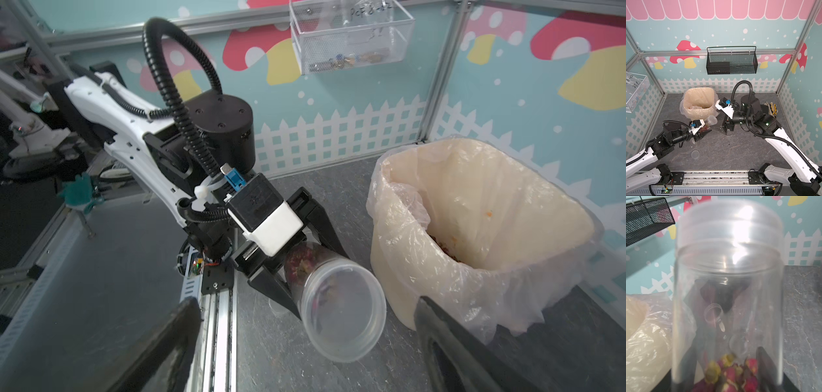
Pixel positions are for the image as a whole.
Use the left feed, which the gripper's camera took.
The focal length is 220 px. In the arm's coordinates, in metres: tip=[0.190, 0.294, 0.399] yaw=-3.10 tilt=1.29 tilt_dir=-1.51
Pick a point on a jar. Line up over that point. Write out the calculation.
Jar: at (343, 302)
Going straight down, the gripper lands at: (313, 348)
Error right in the picture ≈ 0.019 m
Error up in the picture ≈ 0.022 m
Picture right, in the arm's axes = (cos(yaw), sin(yaw)) = (cos(-3.10), sin(-3.10)) = (-0.999, -0.042)
Picture up, in the arm's axes = (-sin(yaw), cos(yaw)) = (0.042, -0.999)
Move = error right * picture right + error up * picture up = 0.019 * (-0.999, -0.042) + 0.022 * (0.042, -0.999) = (-0.018, -0.023) m
New position = tip + move = (0.190, 0.294) + (-0.018, -0.023) = (0.172, 0.271) m
Distance to move = sqrt((-0.018)^2 + (-0.023)^2) = 0.029 m
Lined up already (within 0.02 m)? 0.029 >= 0.02, so no
